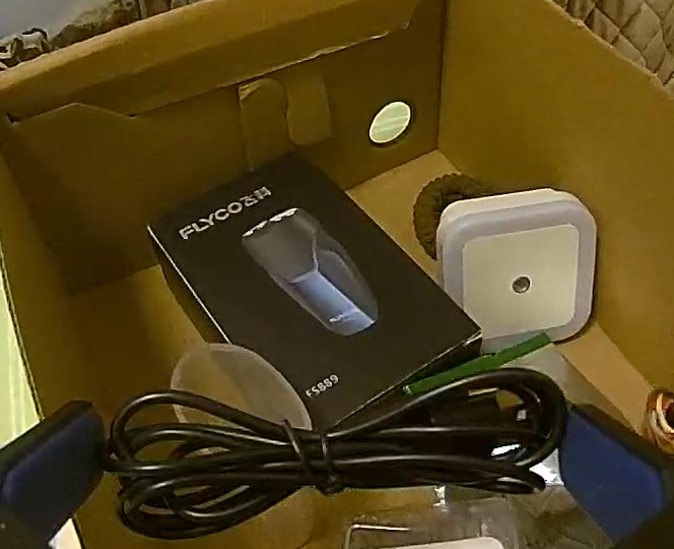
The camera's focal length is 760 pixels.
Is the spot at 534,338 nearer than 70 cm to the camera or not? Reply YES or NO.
YES

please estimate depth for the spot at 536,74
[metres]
Roughly 0.296 m from the viewpoint.

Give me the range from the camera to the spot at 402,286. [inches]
It's 11.5 in away.

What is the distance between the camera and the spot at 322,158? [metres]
The spot at 322,158 sits about 0.361 m away.

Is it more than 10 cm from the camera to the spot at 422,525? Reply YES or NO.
YES

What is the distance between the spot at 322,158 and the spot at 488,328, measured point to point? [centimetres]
Roughly 11.8 cm in a straight line.

